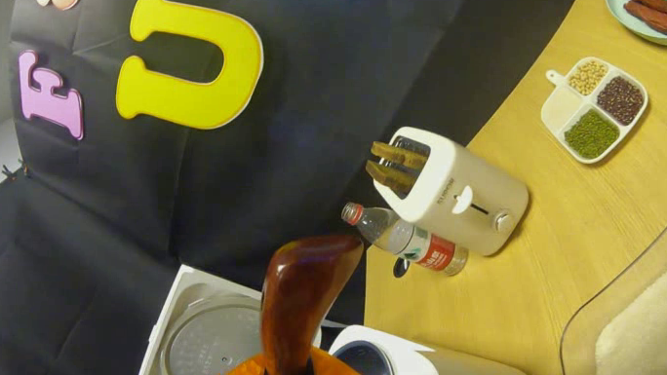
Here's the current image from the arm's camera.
Input: depth from camera for the point at (302, 3)
Report lengths in inches.
Output: The camera is separated from the point at (302, 3) by 17.6 inches.
Input: Tell me the distance between the camera and the table near (536, 290). Report lengths in inches. If it isn't there, say unknown.
Output: Relative to the camera, the table near (536, 290) sits at a depth of 12.2 inches.
Input: Find the distance between the point at (381, 94) and the point at (539, 153). Report lengths in inches.
Output: The Euclidean distance from the point at (381, 94) to the point at (539, 153) measures 11.6 inches.
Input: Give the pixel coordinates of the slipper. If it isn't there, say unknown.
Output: unknown
Input: Any toaster in view? (yes/no)
Output: yes
